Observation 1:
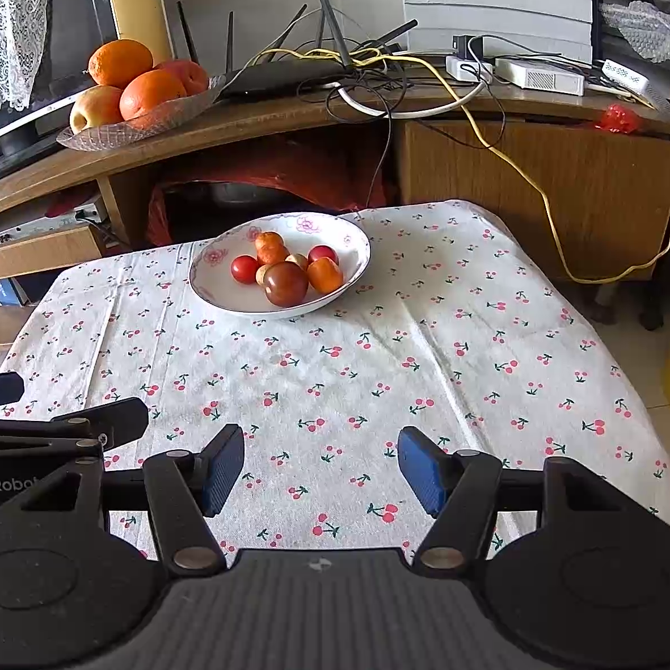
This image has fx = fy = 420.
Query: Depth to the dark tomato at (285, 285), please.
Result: roughly 36.3 cm
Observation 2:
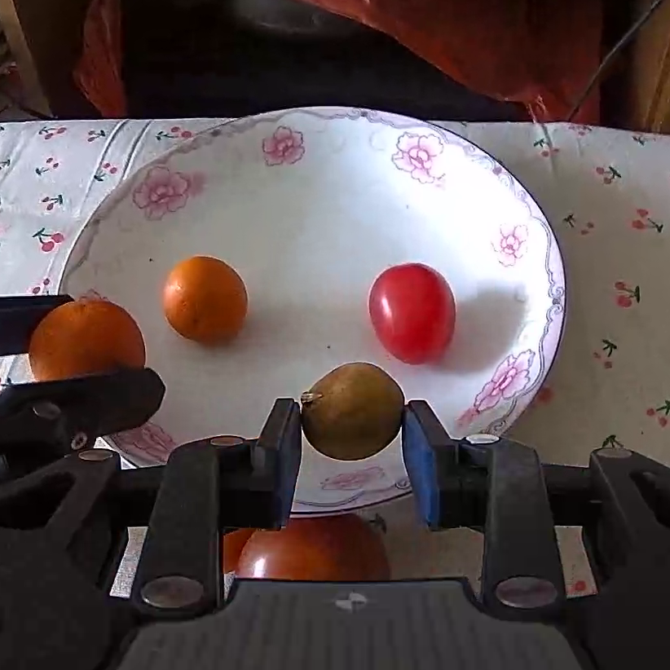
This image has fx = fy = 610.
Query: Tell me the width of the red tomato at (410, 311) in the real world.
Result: roughly 2.9 cm
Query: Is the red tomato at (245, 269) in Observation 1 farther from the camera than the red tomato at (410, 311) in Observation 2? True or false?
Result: true
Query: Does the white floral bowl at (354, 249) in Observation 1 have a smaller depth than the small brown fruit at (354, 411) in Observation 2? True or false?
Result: false
